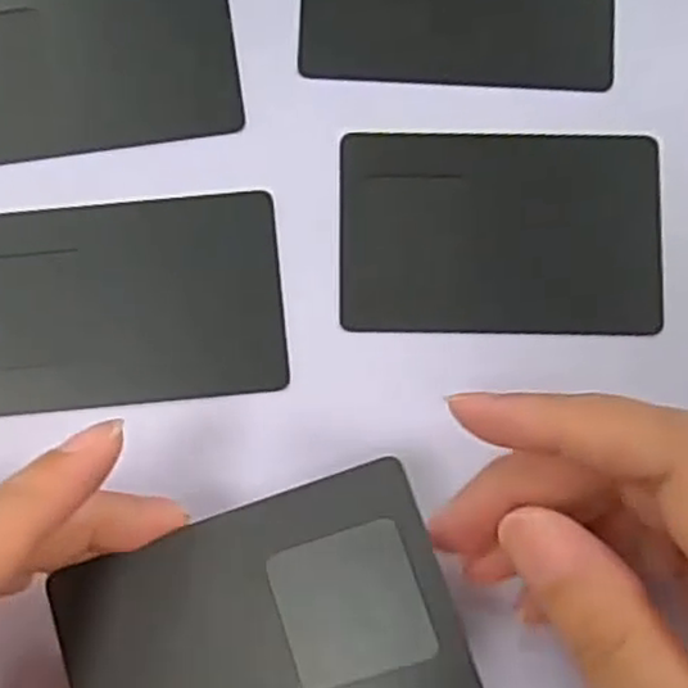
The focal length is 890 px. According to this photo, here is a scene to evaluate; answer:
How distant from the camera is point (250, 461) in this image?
0.225 meters

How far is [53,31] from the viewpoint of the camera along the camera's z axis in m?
0.241

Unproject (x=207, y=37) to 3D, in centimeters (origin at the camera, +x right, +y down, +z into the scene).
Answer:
(-3.8, -8.4, 24.2)

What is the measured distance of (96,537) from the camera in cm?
18.0

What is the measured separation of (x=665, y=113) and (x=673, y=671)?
0.148 m

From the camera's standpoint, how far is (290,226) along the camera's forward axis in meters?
0.237

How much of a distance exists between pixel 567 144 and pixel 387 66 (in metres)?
0.053

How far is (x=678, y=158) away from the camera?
0.247 metres

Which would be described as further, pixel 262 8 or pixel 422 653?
pixel 262 8

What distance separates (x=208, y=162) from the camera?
239 millimetres

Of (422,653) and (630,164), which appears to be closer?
(422,653)

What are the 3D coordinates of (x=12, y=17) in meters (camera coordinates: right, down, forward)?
(-0.092, -0.090, 0.240)

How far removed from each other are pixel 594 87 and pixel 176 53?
0.114 metres

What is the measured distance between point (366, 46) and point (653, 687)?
172 mm

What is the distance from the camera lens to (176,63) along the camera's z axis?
24.1cm

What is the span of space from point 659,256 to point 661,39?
59 millimetres

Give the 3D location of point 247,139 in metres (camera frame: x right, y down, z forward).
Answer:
(-0.027, -0.055, 0.240)

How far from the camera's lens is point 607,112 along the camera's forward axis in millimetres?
249

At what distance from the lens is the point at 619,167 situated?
248 mm
